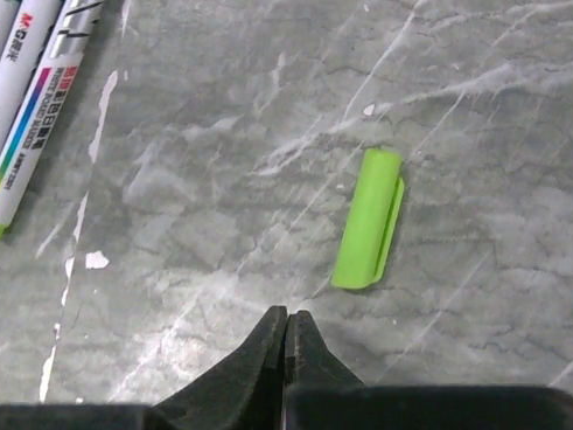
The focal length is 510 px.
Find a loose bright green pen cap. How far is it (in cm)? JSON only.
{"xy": [369, 219], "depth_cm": 14.9}
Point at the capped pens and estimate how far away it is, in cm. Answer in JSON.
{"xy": [4, 110], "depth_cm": 16.3}
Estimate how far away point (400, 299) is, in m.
0.16
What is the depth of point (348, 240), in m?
0.15
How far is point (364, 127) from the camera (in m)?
0.15
